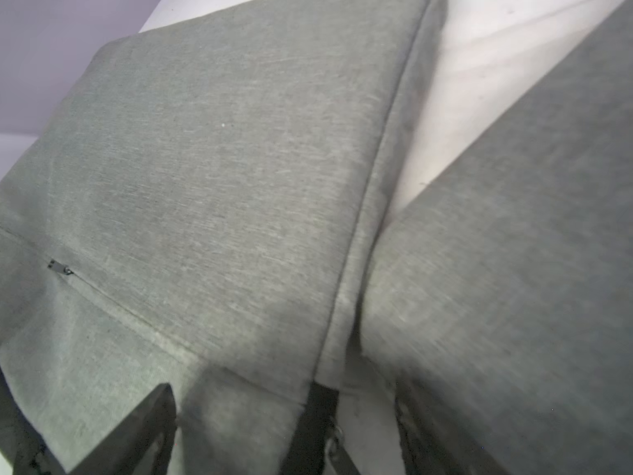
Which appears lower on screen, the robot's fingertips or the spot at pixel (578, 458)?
the spot at pixel (578, 458)

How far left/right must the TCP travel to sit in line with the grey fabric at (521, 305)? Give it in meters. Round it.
right: 0.07 m

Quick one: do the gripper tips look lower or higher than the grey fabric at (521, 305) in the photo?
lower

